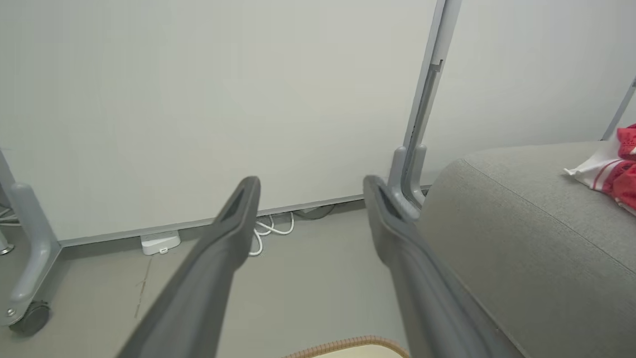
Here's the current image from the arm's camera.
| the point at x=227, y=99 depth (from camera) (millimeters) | 612 |
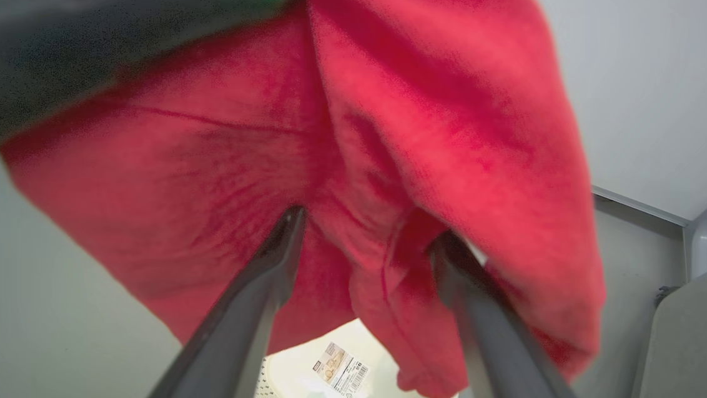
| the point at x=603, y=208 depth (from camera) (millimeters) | 672 |
